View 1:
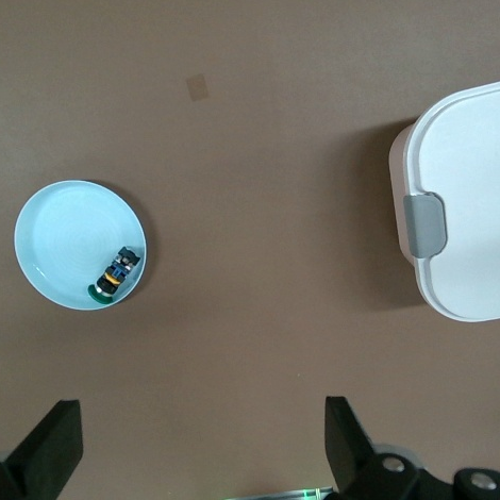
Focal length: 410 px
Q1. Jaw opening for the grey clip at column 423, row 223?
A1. 3.6cm

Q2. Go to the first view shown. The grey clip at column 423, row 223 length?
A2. 6.7cm

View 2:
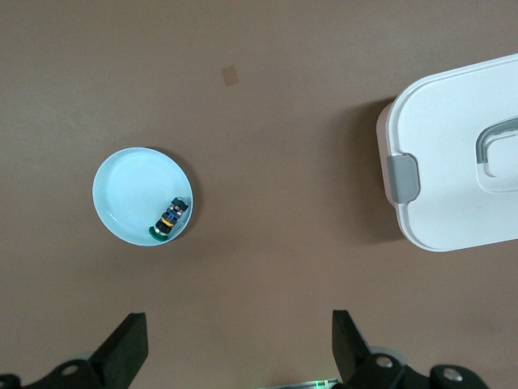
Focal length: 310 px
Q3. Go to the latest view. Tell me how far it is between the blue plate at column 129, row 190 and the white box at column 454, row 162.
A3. 53.0cm

